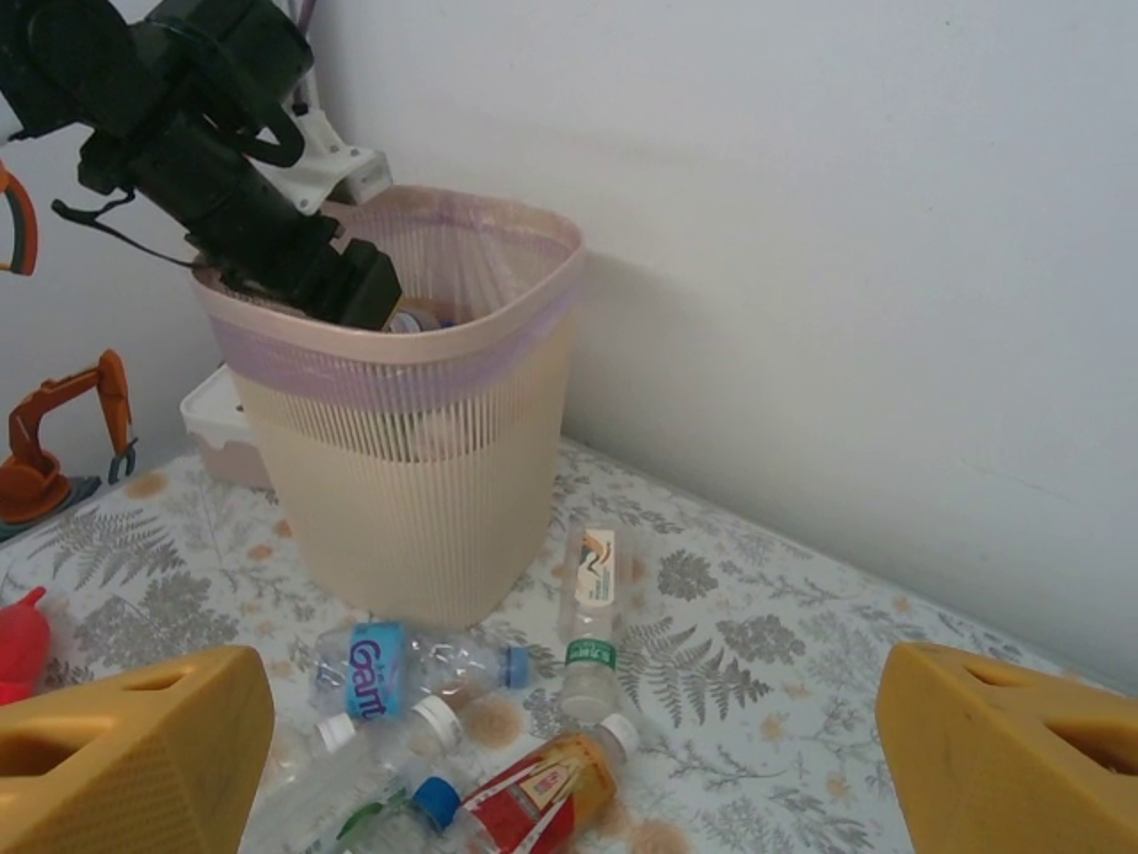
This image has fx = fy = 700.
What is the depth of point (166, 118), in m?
0.361
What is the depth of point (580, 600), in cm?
56.3
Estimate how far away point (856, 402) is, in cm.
65.8
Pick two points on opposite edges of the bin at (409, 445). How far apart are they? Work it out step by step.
Real size ≈ 24.6 cm
Opposite edges: (235, 379), (559, 424)
Size in the image = √((559 - 235)² + (424 - 379)²) = 327 px
